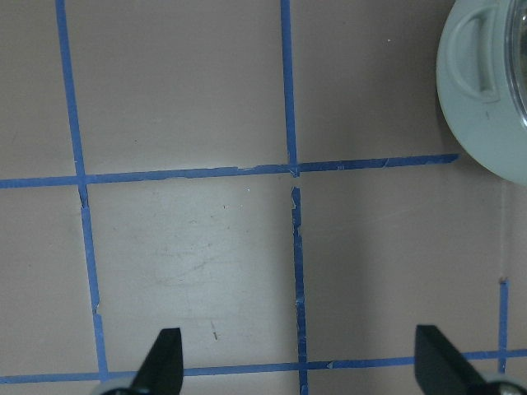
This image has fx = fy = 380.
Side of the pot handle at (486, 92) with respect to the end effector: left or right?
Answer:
Right.
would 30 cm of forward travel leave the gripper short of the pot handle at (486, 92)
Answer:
Nope.
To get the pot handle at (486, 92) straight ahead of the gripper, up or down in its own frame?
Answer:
Up.
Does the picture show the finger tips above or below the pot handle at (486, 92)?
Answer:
Below.
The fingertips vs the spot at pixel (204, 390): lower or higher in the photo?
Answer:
Higher.
